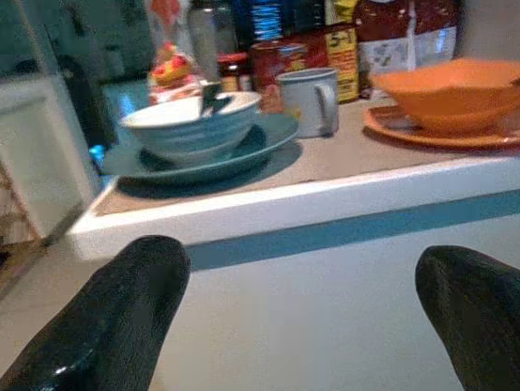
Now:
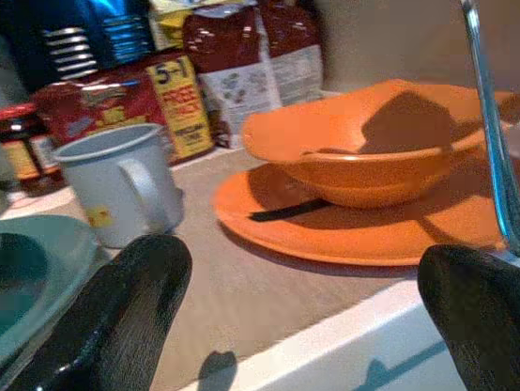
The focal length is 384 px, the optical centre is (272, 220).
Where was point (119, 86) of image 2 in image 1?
[305, 45]
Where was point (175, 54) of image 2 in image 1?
[344, 27]
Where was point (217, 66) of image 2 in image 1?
[373, 37]
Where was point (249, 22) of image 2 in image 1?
[404, 6]
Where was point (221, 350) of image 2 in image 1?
[364, 170]
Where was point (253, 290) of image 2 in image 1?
[382, 155]
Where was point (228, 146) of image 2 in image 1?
[368, 97]
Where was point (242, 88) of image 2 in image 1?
[389, 55]
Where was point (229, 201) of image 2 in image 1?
[372, 118]
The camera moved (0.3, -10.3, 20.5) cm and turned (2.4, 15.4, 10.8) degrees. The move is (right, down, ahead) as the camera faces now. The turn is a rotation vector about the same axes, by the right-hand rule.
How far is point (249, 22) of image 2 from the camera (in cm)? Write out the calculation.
Match in image 1: (404, 6)
Lens distortion: small
With the camera's turn undone = (404, 6) rotated by (-2.4, -15.4, -10.8) degrees = (257, 24)
Shift in x = 257 - 249 = 8 px, too small to triangulate
Depth by eye: about 44.7 cm
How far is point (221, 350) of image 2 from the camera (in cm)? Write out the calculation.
Match in image 1: (364, 170)
Lens distortion: small
With the camera's turn undone = (364, 170) rotated by (-2.4, -15.4, -10.8) degrees = (250, 181)
Shift in y = 181 - 350 = -169 px
Pixels from centre = 181 - 220 = -39 px
Depth = (focal length * move down - pixels from centre * move ahead) / shift = (384 * (-10.3) - (-39) * 20.5) / (-169) = (-3955.2 - (-799.5)) / (-169) = -3155.7 / (-169) = 18.7 cm
